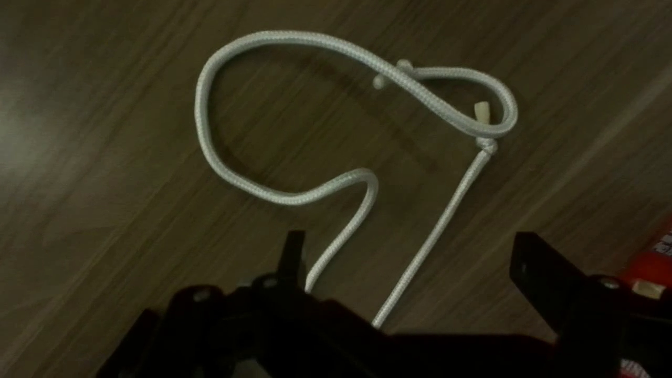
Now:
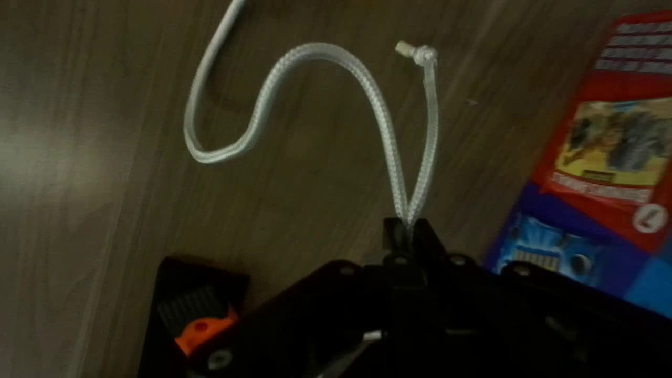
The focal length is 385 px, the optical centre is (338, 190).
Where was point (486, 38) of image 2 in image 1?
[572, 189]
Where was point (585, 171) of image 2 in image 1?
hidden
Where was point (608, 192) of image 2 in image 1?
out of view
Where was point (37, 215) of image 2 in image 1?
[12, 212]
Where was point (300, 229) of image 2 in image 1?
hidden
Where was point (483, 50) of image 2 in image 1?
[564, 199]
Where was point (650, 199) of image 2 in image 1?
out of view
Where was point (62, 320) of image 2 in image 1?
out of view
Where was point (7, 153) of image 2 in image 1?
[14, 131]
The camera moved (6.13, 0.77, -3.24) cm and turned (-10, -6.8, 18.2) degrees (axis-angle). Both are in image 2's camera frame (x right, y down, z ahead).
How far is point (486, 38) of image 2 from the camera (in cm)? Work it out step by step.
Same point in image 1: (572, 189)
Lens distortion: small
With the camera's turn undone = (572, 189) rotated by (10, 6.8, -18.2) degrees = (624, 28)
Shift in x = 624 - 486 = 138 px
Pixels from centre = 624 - 338 = 286 px
Depth = (focal length × move right - pixels from centre × move ahead) / shift = (385 × 6.13 - 286 × (-3.24)) / 138 = (2360.05 - (-926.64)) / 138 = 3286.69 / 138 = 23.8 cm
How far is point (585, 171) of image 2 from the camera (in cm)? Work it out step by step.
Same point in image 1: hidden, so can't triangulate
Depth ≈ 23.4 cm
